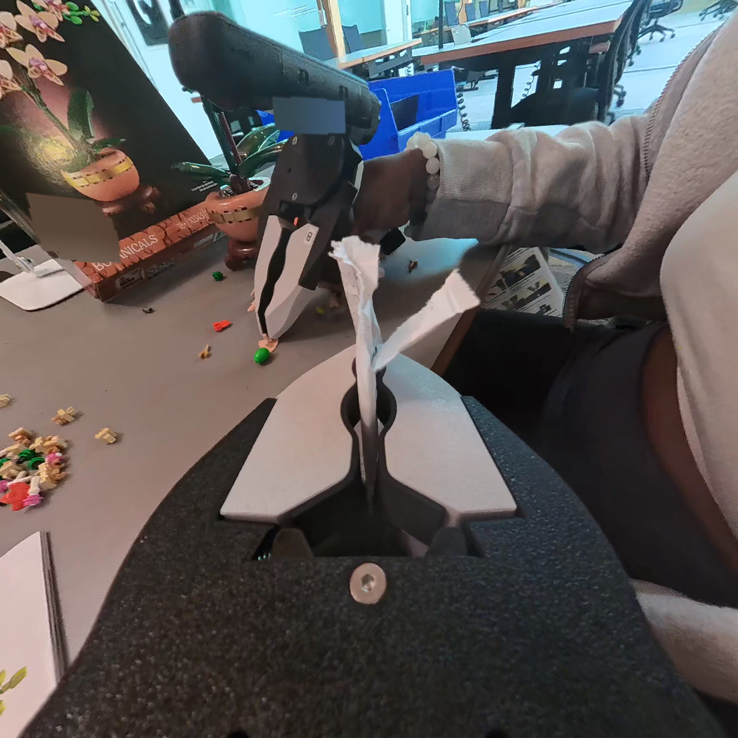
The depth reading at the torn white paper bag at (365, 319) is 10.0 centimetres.
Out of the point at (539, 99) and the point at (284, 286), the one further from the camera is the point at (539, 99).
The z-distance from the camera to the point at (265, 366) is 23.4 centimetres.
